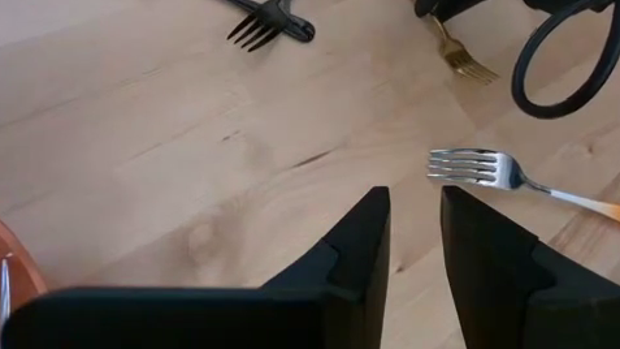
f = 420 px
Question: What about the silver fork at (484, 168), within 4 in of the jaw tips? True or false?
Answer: False

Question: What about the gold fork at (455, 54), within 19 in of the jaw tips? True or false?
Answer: True

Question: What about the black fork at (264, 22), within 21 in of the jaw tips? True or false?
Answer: True

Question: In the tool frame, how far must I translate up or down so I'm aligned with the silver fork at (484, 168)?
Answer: 2.6 in down

